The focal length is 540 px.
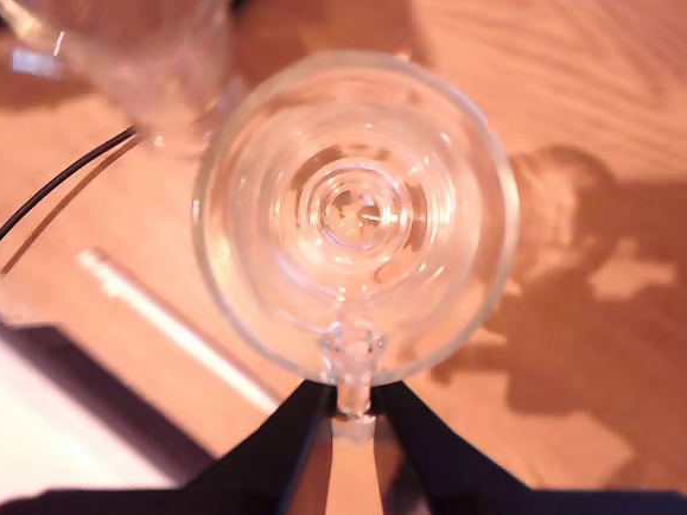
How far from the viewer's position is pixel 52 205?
1.028 ft

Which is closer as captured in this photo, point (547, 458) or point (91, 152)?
point (547, 458)

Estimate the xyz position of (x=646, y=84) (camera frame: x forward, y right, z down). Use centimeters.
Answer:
(26.3, 14.6, -8.3)

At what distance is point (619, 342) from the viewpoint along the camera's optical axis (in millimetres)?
269

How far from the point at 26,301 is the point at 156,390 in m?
0.09

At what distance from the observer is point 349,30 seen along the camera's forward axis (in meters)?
0.28

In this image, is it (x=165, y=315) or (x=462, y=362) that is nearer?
(x=462, y=362)

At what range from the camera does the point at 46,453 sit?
31.7 centimetres

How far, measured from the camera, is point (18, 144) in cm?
31.5

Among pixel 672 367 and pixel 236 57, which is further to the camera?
pixel 236 57

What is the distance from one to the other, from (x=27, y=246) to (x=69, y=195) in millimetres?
40

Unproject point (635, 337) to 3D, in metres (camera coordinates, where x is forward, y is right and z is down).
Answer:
(0.268, 0.144, 0.040)

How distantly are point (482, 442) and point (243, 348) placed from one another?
0.14 meters

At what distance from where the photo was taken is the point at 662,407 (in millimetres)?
267

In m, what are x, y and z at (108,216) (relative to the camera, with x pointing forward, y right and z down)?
(0.308, -0.133, -0.023)

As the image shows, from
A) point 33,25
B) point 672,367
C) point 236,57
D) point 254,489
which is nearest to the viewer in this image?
point 254,489

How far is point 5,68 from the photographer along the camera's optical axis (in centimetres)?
31.4

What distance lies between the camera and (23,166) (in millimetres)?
315

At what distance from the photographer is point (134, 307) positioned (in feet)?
1.01

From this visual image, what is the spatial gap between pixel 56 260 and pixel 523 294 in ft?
0.86

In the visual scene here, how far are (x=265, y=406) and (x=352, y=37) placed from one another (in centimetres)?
20.3

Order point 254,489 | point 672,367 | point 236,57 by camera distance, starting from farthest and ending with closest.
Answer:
point 236,57, point 672,367, point 254,489

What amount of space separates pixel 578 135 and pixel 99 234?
26.3 centimetres
